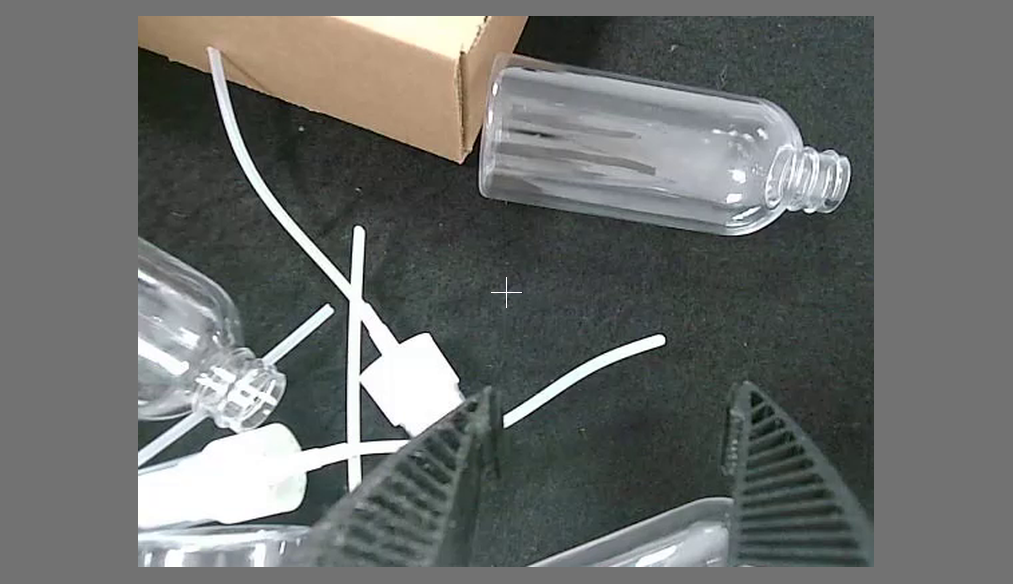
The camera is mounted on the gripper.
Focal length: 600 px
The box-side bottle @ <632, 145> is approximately 1.6 inches in width.
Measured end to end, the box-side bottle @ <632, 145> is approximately 4.4 inches.
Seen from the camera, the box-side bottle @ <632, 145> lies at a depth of 6.8 inches.
